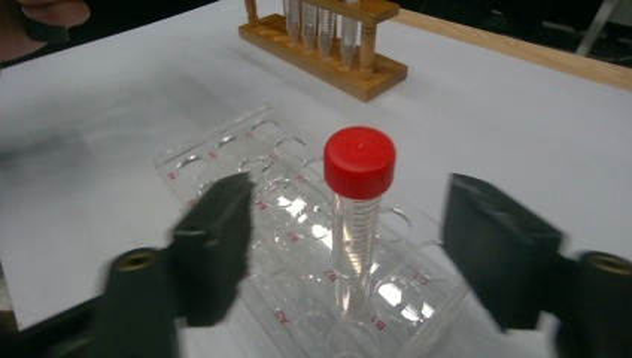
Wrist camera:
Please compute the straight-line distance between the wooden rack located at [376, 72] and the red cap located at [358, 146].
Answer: 27.5 centimeters
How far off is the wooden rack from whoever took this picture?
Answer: 34.3 centimeters
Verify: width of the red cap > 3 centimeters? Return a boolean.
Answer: False
